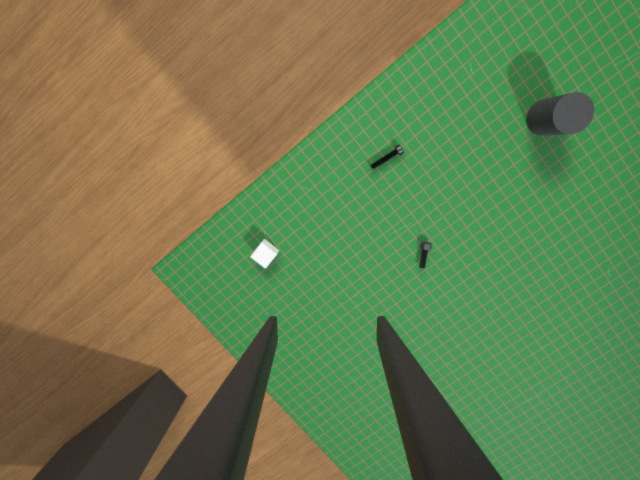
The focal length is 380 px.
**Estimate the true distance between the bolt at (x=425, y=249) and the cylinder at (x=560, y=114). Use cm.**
They're about 15 centimeters apart.

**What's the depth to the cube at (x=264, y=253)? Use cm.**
Maybe 35 centimeters.

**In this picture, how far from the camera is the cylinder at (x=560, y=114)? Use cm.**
Its depth is about 29 centimeters.

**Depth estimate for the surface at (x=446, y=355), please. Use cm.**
About 39 centimeters from the camera.

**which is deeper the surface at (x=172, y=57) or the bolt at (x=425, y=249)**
The surface at (x=172, y=57), it's more distant.

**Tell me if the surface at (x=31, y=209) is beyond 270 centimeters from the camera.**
Nope

